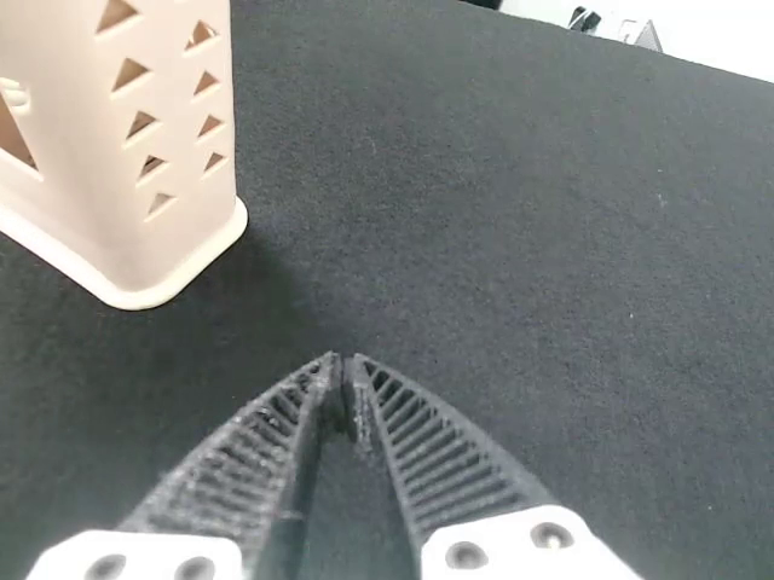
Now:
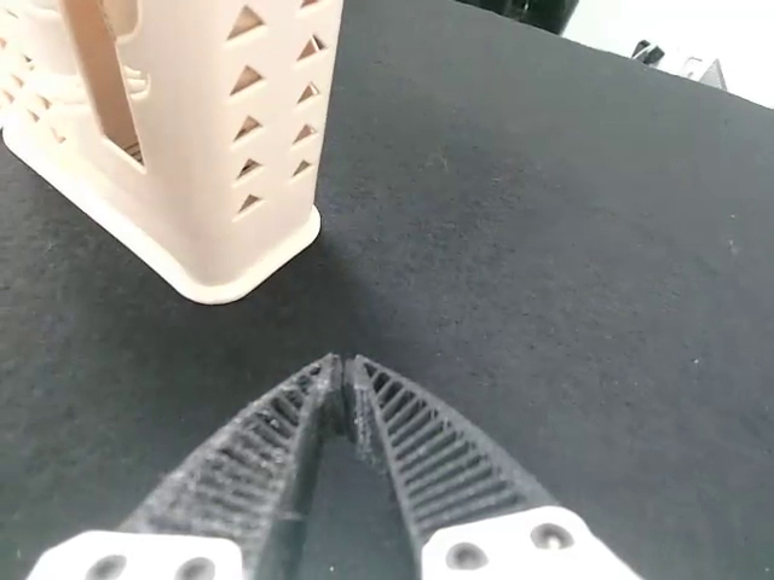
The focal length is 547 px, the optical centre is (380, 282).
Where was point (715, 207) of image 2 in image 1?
[642, 163]
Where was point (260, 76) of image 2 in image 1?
[145, 68]
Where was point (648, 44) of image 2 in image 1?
[584, 9]
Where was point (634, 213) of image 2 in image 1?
[563, 177]
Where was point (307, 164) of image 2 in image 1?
[220, 157]
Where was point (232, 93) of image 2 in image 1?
[115, 88]
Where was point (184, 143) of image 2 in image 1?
[73, 145]
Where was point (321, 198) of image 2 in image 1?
[245, 190]
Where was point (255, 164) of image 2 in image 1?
[158, 161]
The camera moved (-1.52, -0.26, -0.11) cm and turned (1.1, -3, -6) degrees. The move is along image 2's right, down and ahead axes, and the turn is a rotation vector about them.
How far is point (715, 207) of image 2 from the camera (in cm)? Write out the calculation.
Same point in image 1: (642, 163)
Lens distortion: small
With the camera's turn undone = (642, 163) rotated by (-1.1, 3, 6) degrees = (688, 201)
Parallax in x = 688 − 715 = -27 px
Pixels from centre = 688 − 380 = 308 px
Depth = (focal length × move right − pixels from centre × move ahead) / parallax = (547 × (-1.52) − 308 × (-0.11)) / (-27) = (-831.44 − (-33.88)) / (-27) = -797.56 / (-27) = 29.5 cm
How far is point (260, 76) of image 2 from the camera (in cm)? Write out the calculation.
Same point in image 1: (145, 68)
Lens distortion: small
With the camera's turn undone = (145, 68) rotated by (-1.1, 3, 6) degrees = (202, 63)
Parallax in x = 202 − 260 = -58 px
Pixels from centre = 202 − 380 = -178 px
Depth = (focal length × move right − pixels from centre × move ahead) / parallax = (547 × (-1.52) − (-178) × (-0.11)) / (-58) = (-831.44 − 19.58) / (-58) = -851.02 / (-58) = 14.7 cm
